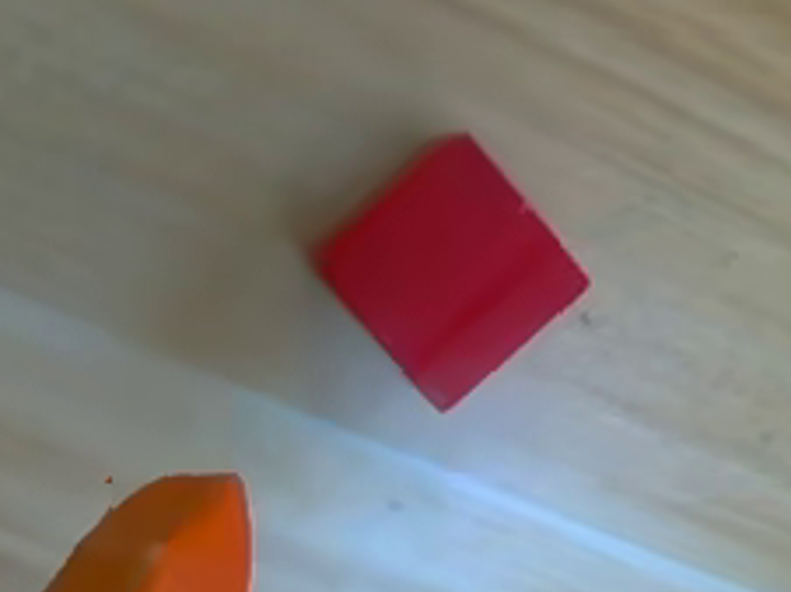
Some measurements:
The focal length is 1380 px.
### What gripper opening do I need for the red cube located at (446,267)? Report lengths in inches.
Around 1.6 inches across.

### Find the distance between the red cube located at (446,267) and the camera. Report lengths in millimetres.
Somewhere near 275 millimetres.

